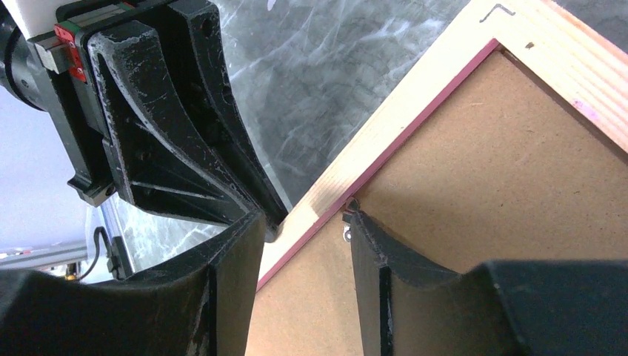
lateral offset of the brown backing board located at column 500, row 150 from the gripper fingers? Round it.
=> Maybe 0.07m to the right.
